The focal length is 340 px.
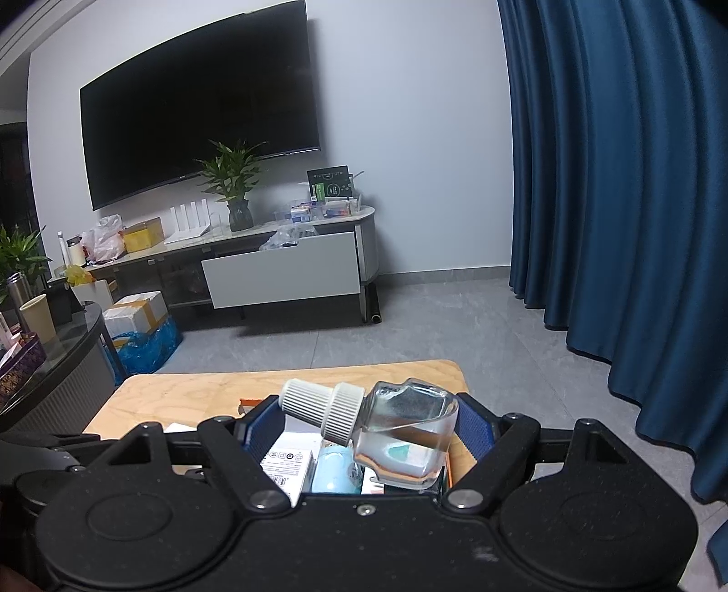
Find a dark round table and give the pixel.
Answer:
[50, 364]

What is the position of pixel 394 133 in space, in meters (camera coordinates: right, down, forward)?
(0.139, -0.886, 1.431)

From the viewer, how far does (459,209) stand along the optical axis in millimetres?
1601

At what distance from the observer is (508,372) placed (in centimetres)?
101.9

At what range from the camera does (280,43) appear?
1.116m

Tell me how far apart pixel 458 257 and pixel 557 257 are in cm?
68.1

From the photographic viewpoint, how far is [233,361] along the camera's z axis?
1228 mm

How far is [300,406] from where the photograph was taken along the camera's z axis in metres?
0.112

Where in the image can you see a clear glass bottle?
(405, 442)

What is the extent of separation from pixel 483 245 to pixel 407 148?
637 mm

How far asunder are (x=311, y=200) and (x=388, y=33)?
95.3 centimetres

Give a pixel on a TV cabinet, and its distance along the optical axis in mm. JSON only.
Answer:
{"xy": [282, 269], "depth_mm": 1261}

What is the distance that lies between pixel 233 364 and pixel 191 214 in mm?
839

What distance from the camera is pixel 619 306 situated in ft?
2.861

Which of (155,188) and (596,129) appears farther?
(155,188)

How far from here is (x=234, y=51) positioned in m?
1.105

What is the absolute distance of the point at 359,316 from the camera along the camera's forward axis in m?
1.461

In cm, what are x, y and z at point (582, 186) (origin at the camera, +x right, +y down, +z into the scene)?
(74.2, -45.6, 92.2)

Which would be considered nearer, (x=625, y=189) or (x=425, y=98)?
(x=625, y=189)
